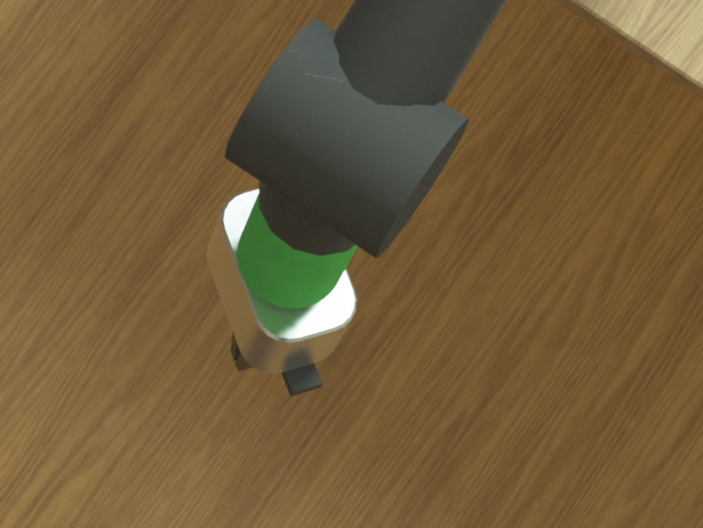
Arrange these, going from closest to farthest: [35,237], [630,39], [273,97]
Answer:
[273,97] < [630,39] < [35,237]

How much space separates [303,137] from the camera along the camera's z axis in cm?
111.5

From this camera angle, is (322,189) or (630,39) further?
(630,39)

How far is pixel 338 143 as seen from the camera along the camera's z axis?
43.78 inches

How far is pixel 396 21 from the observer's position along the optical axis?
3.646ft

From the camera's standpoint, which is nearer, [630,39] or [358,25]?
[358,25]

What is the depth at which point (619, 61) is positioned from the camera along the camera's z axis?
98.54 inches

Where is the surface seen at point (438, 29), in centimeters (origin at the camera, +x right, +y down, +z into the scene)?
(3.8, -10.2, 111.2)

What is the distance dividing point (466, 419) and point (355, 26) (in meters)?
1.354

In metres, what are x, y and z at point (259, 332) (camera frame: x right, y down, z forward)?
(-0.046, 0.034, 1.274)

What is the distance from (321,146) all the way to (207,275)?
136.2 centimetres

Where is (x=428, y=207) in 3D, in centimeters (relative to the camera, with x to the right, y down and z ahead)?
(7.5, -5.5, 248.0)

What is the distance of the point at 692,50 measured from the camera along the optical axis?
174.1 centimetres

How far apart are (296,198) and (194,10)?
1.396 meters

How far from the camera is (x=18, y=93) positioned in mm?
2496

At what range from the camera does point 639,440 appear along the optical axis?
2.445 m

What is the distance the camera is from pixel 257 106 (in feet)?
3.666

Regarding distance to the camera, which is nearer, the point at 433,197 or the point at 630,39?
the point at 630,39

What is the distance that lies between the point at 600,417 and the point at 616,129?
0.928 ft

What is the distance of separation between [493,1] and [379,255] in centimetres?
12.6

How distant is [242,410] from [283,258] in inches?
48.80

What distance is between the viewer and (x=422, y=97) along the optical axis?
112.2 centimetres

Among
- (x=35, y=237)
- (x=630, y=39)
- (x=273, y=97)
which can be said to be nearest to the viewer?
(x=273, y=97)
